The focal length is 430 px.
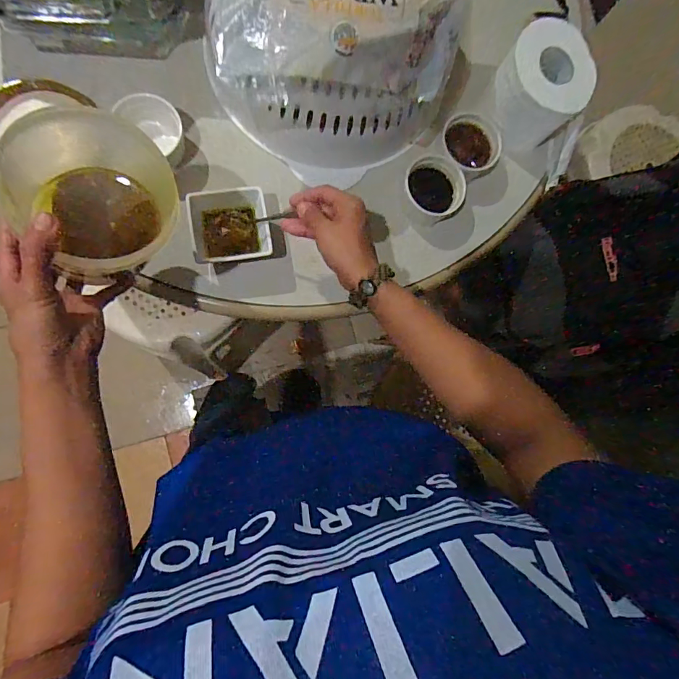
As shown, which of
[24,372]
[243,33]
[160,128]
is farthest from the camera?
[160,128]

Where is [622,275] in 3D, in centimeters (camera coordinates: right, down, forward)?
(36.1, -8.2, 54.5)

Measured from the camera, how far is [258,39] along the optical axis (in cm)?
39.4

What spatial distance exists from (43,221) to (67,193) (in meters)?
0.122

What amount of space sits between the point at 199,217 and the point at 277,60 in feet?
0.588

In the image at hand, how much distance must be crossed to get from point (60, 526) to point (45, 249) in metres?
0.193

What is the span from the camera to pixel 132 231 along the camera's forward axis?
1.351 ft

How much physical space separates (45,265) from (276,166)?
1.055 ft

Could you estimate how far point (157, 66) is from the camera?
1.724 feet

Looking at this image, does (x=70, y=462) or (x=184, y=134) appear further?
(x=184, y=134)

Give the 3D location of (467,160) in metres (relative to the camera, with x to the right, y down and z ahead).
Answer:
(0.164, -0.228, 0.543)

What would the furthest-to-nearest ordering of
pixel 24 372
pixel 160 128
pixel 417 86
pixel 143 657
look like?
pixel 160 128
pixel 417 86
pixel 24 372
pixel 143 657

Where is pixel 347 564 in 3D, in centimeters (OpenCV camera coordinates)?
(0.4, 10.7, 20.2)

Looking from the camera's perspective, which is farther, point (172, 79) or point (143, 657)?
point (172, 79)

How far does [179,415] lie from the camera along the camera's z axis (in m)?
1.196

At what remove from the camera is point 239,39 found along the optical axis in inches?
15.58

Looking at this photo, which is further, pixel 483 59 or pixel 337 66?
pixel 483 59

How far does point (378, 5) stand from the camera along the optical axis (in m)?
0.394

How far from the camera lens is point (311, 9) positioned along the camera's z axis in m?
0.388

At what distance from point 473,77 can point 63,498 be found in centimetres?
69.1

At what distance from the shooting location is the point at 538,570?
0.636 ft

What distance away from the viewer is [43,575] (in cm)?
28.3

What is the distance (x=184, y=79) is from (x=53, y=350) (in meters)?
0.395
